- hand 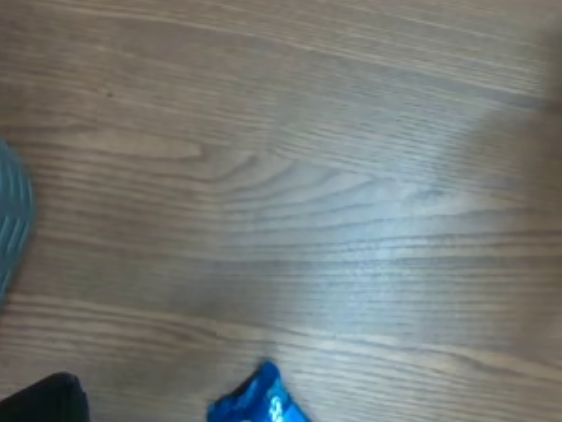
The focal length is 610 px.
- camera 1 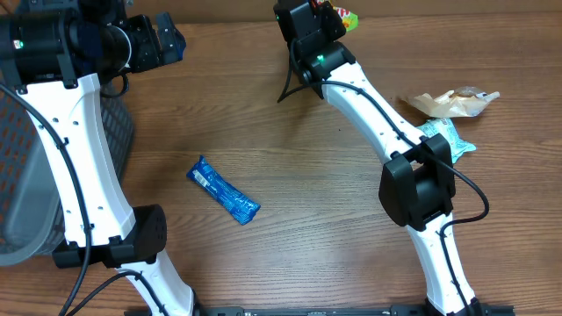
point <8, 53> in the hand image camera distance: 0.466 meters
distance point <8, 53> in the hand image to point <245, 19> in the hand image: 0.166 meters
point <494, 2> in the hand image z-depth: 0.479 meters
